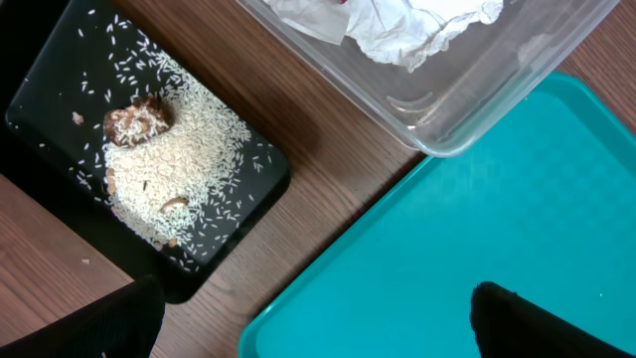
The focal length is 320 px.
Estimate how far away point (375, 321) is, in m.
0.33
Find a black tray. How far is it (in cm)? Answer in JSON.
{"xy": [38, 124], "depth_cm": 31.9}
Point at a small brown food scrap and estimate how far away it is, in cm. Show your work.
Position in the image: (135, 123)
Opposite edges: (107, 136), (167, 106)
Size in pixels = √((167 - 107)² + (136 - 106)²) = 67 px
Real size ≈ 6.1 cm
Depth = focal length · real size / size in pixels = 320 · 6.1 / 67 = 29.1 cm
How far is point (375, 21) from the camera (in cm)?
26.5
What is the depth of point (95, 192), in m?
0.33
